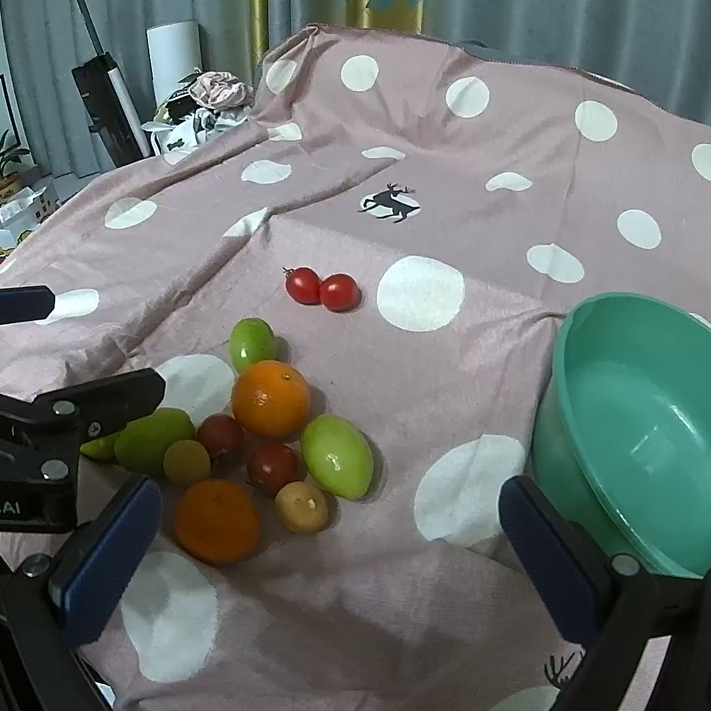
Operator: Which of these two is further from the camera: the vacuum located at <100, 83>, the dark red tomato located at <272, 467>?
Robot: The vacuum.
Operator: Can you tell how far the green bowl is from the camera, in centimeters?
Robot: 22.6 centimetres.
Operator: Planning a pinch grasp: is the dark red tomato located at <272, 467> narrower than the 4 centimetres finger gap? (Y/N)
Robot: Y.
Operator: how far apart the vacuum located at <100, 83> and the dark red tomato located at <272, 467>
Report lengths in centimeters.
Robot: 144.6 centimetres.
